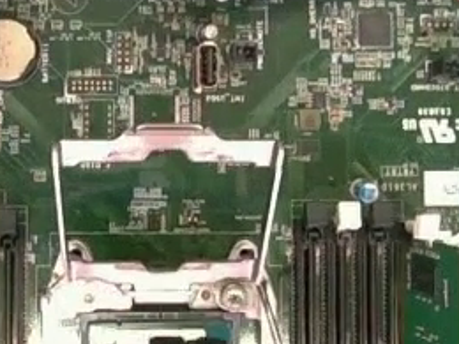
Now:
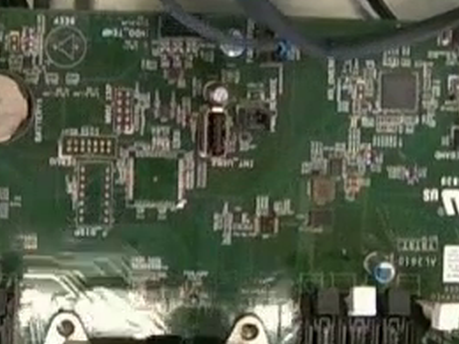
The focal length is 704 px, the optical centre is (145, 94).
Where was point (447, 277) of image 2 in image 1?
[428, 201]
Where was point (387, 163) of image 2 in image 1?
[367, 95]
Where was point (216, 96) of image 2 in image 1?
[207, 32]
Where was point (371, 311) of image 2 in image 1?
[357, 224]
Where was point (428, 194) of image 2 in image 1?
[406, 124]
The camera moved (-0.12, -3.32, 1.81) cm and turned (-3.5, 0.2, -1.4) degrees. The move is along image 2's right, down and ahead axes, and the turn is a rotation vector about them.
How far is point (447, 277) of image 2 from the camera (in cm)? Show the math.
Same point in image 1: (428, 201)
Lens distortion: small
Corrected for the turn = (428, 201) rotated by (3.5, -0.2, 1.4) degrees = (421, 164)
Disparity in y = 164 - 277 = -113 px
Pixels from centre = 164 - 94 = 70 px
Depth = (focal length * move down - pixels from centre * move ahead) / disparity = (704 * (-3.32) - 70 * 1.81) / (-113) = (-2337.28 - 126.7) / (-113) = -2463.98 / (-113) = 21.8 cm
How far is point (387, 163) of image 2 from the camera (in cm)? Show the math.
Same point in image 1: (367, 95)
Lens distortion: small
Corrected for the turn = (367, 95) rotated by (3.5, -0.2, 1.4) degrees = (365, 57)
Disparity in y = 57 - 163 = -106 px
Pixels from centre = 57 - 94 = -37 px
Depth = (focal length * move down - pixels from centre * move ahead) / disparity = (704 * (-3.32) - (-37) * 1.81) / (-106) = (-2337.28 - (-66.97)) / (-106) = -2270.31 / (-106) = 21.4 cm
